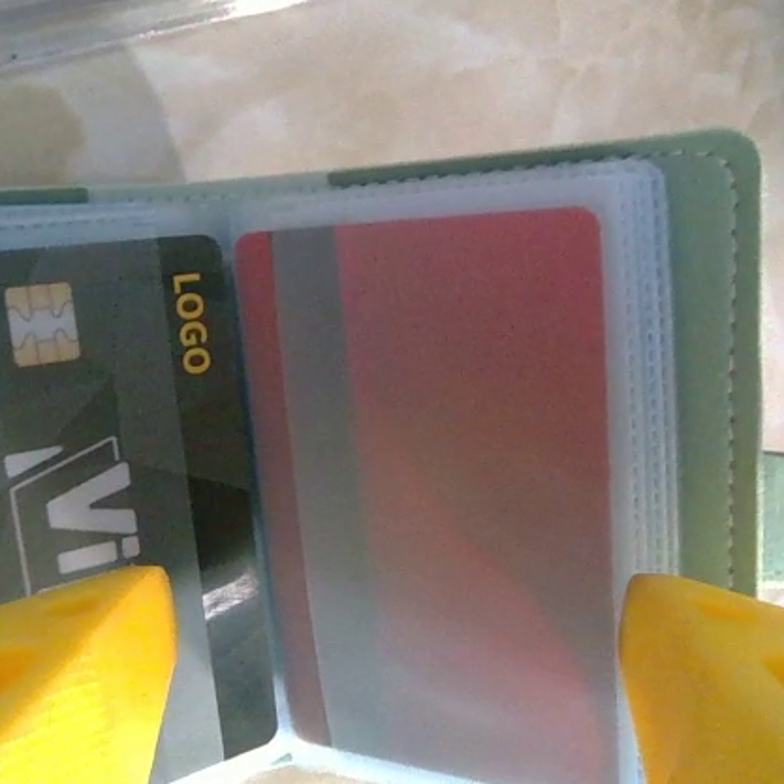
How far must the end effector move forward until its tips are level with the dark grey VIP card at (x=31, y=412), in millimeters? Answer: 16 millimeters
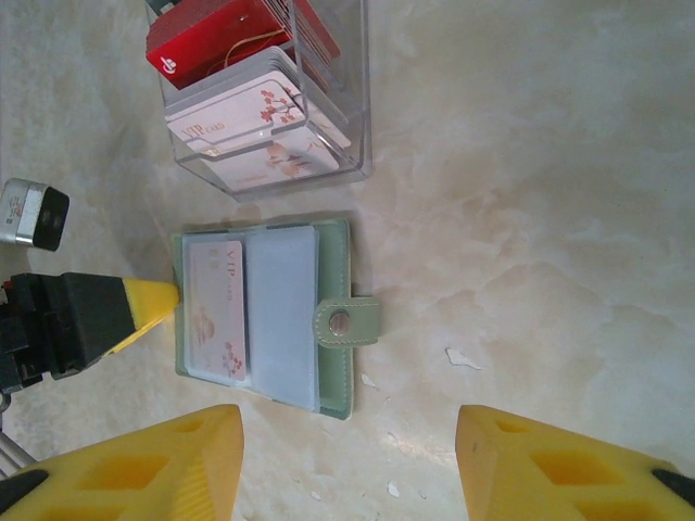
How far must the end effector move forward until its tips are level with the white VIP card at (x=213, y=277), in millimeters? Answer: 177 millimeters
